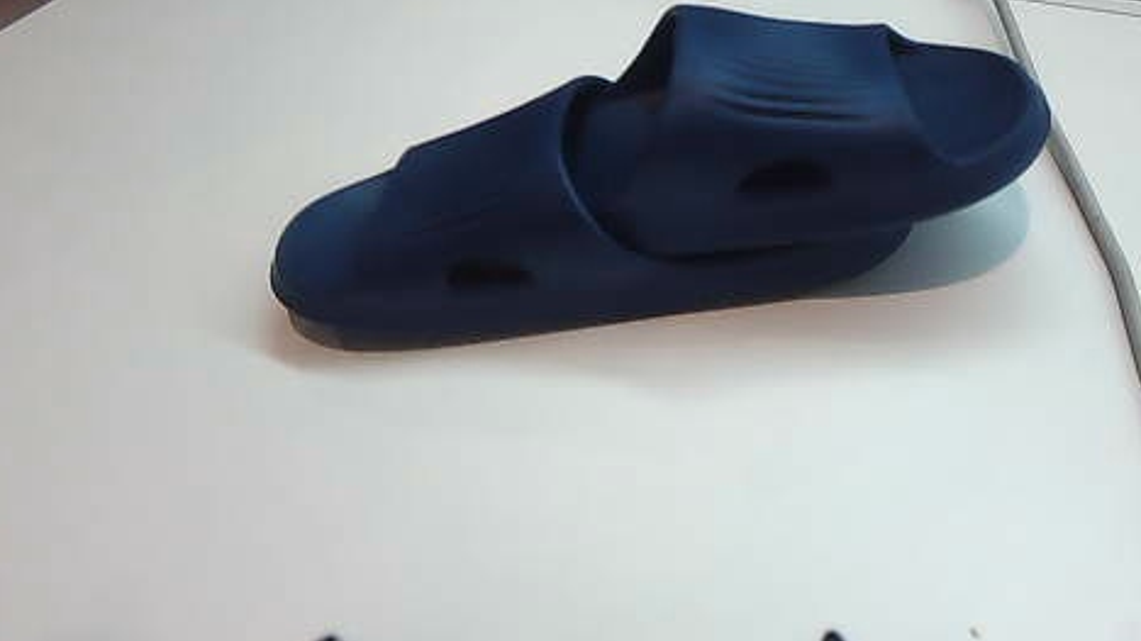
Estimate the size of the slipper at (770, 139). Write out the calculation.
Physical size ≈ 18.3 cm
Edge pixels: (584, 121), (1026, 165)
Size in the image = √((1026 − 584)² + (165 − 121)²) = 444 px
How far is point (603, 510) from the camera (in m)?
0.403
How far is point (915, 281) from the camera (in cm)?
47.1
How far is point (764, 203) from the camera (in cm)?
42.7
